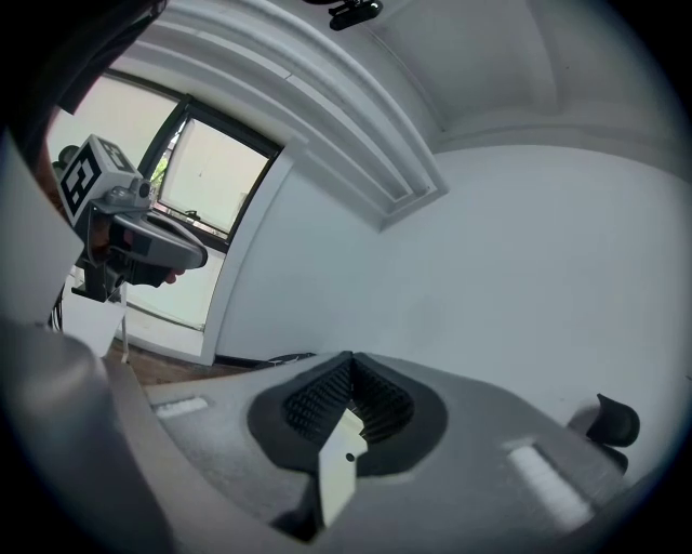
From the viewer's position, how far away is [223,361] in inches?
39.22

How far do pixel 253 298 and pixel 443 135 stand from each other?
2539 millimetres

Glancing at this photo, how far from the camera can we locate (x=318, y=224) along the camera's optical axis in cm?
123.0

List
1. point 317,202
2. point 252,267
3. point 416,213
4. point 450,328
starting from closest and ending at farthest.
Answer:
point 450,328
point 252,267
point 317,202
point 416,213

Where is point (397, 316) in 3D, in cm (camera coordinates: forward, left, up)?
(110.4, -33.3, -29.9)

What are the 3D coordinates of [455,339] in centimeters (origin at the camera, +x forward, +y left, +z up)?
(77.8, -58.5, -36.2)

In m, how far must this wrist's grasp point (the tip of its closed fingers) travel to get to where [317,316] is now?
1.38

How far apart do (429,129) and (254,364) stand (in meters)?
2.99

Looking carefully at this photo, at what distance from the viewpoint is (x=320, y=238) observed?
1.27 meters

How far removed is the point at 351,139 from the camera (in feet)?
3.51

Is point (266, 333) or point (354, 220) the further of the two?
point (354, 220)

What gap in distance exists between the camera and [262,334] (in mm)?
1175

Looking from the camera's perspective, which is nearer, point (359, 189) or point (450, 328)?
point (450, 328)

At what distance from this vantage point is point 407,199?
1.46m

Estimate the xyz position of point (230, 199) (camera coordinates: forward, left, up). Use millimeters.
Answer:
(1142, 1015, 634)

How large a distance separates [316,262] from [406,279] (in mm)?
708

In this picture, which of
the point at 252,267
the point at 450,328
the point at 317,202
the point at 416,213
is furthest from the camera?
the point at 416,213

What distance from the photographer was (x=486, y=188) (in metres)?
0.90

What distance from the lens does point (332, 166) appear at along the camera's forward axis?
3.808 feet

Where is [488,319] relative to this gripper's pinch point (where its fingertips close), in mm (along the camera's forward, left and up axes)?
(585, -732, -188)

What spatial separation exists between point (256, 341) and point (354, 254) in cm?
111.2

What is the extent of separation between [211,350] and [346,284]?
1241 mm

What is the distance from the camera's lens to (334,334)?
1490 millimetres

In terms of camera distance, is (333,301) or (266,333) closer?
(266,333)

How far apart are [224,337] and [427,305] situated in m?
1.46

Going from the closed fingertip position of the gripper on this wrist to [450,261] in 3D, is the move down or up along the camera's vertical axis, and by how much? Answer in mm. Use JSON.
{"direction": "up", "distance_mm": 135}

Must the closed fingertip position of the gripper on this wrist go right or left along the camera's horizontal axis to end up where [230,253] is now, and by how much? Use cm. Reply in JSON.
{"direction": "left", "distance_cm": 75.8}
